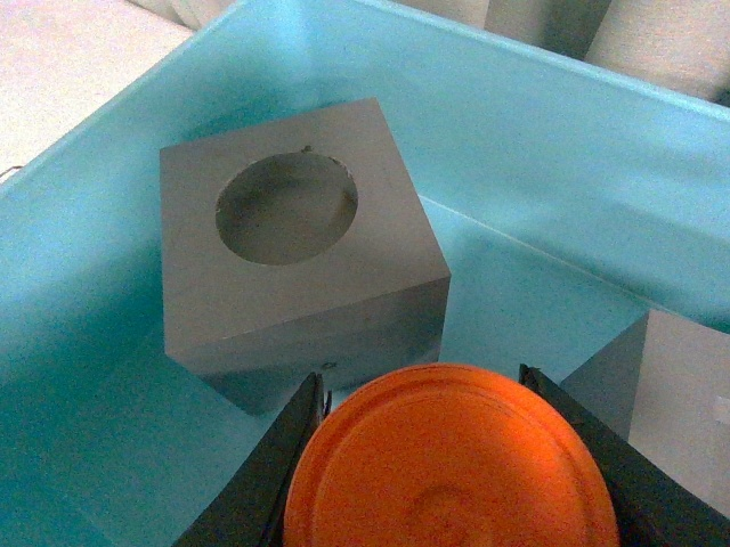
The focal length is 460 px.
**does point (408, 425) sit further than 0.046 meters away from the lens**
yes

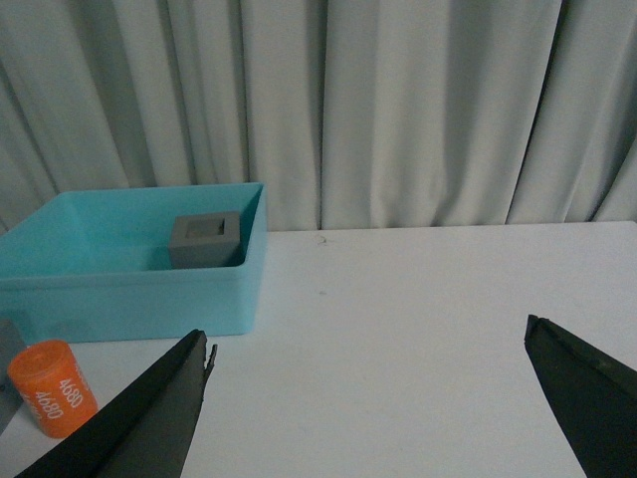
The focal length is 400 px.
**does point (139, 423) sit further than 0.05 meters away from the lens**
yes

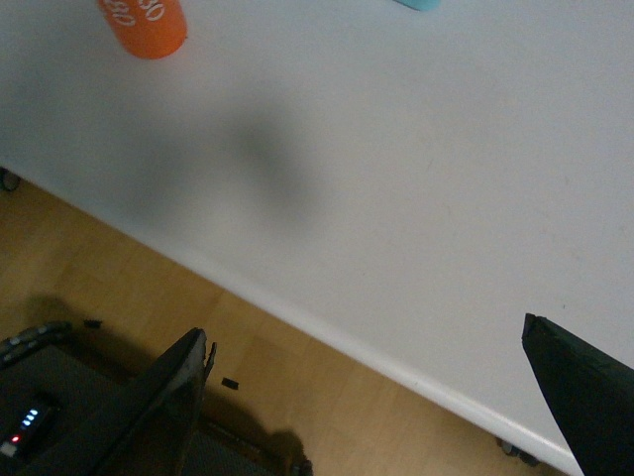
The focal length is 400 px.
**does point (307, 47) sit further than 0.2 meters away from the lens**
yes

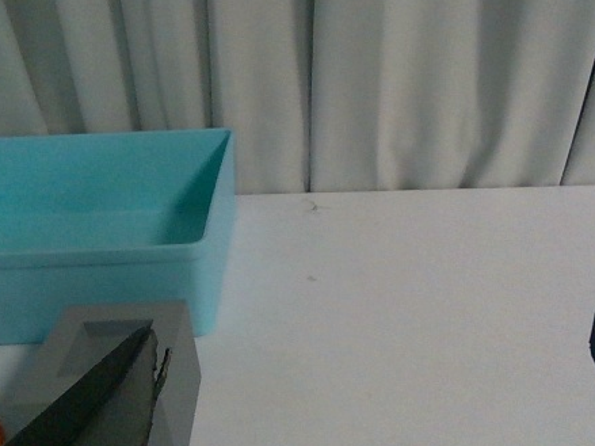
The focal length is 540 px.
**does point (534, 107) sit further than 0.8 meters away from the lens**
no

